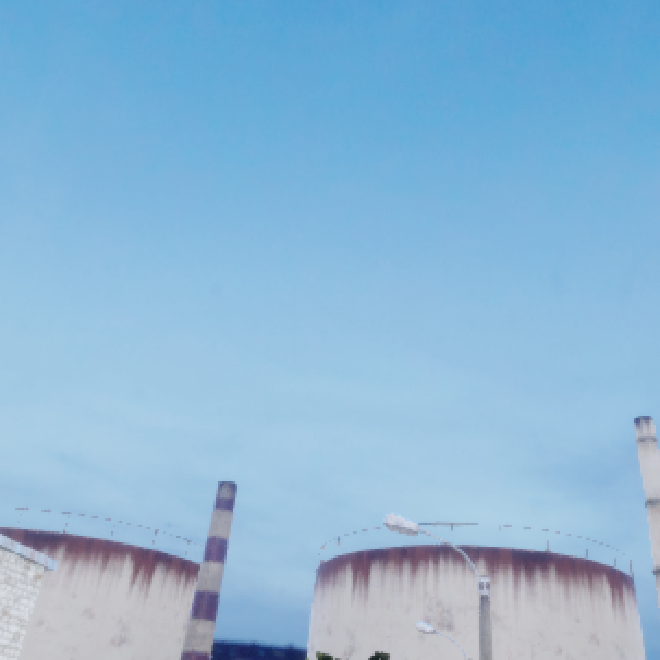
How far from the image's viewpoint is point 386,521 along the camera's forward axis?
17.6m

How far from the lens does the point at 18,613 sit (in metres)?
30.6

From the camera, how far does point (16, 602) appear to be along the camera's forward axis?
30.4 m

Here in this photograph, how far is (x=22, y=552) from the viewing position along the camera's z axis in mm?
30063
